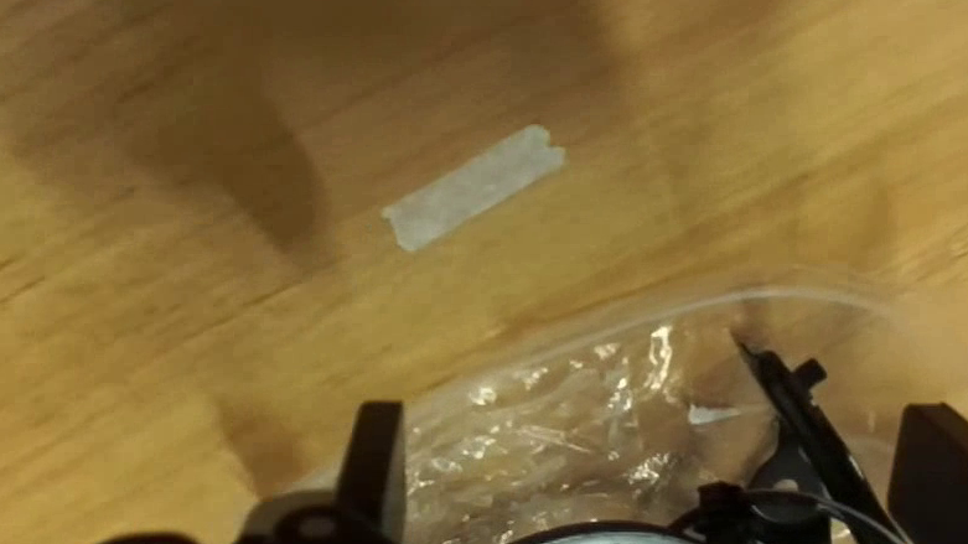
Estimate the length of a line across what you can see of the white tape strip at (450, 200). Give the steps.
Real size ≈ 4.0 cm
Endpoints: (395, 233), (552, 142)
Size in pixels = √((552 - 395)² + (233 - 142)²) = 181 px
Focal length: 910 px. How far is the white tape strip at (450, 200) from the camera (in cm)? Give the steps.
Distance from the camera = focal length · real size / size in pixels = 910 · 4.0 / 181 = 20.1 cm
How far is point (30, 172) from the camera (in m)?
0.169
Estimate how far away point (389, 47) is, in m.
0.176
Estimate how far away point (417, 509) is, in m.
0.254
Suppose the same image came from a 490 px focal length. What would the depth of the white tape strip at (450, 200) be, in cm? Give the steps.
Distance from the camera = focal length · real size / size in pixels = 490 · 4.0 / 181 = 10.8 cm
